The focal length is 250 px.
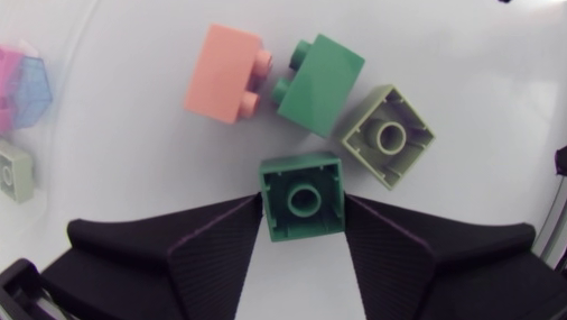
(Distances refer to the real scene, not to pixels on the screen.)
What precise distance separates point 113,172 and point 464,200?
204 mm

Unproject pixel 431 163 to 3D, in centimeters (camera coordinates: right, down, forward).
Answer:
(7.9, 0.3, 12.0)

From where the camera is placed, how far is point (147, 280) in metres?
0.039

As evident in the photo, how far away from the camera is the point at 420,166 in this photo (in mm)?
120

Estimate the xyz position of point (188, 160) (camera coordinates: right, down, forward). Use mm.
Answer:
(-46, 1, 116)

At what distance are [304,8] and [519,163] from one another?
17.7 centimetres

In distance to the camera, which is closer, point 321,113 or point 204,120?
point 321,113

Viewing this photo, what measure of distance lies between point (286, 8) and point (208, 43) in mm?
47

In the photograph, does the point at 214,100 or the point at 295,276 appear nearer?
the point at 214,100

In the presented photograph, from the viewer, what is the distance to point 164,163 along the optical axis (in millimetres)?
117

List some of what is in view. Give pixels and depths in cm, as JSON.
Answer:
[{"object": "pale square brick", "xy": [389, 136], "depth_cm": 10.1}]

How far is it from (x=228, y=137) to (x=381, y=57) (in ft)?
0.268

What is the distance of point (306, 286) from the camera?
13.4 centimetres

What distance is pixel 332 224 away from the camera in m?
0.102

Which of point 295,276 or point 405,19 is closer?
point 405,19

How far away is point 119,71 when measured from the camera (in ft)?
0.346

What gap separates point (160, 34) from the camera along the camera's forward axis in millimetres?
102

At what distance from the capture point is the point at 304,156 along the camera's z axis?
110mm
